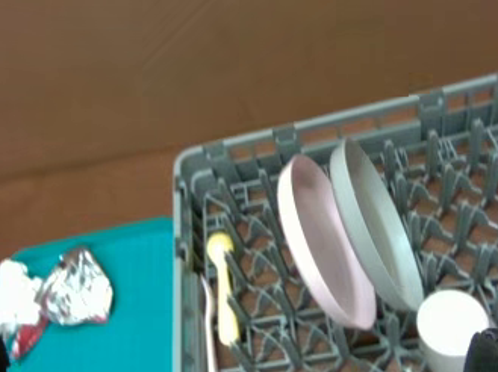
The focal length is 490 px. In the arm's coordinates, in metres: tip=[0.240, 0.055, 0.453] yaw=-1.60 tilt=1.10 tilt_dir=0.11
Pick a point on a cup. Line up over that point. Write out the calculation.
Cup: pixel (450, 331)
Where the gripper would land: below the picture
Error right in the picture: about 0.092 m
Error up in the picture: about 0.117 m
Picture right, in the arm's axes = (cos(yaw), sin(yaw)) = (cos(-1.60), sin(-1.60)) = (-0.029, -1.000)
Picture up, in the arm's axes = (-sin(yaw), cos(yaw)) = (1.000, -0.029)
Move = error right * picture right + error up * picture up = 0.092 * (-0.029, -1.000) + 0.117 * (1.000, -0.029) = (0.114, -0.095) m
Goal = tip + move = (0.240, 0.055) + (0.114, -0.095) = (0.354, -0.040) m
Distance to move = sqrt(0.114^2 + (-0.095)^2) = 0.148 m
Lined up already (within 0.02 m)? 0.148 >= 0.02, so no
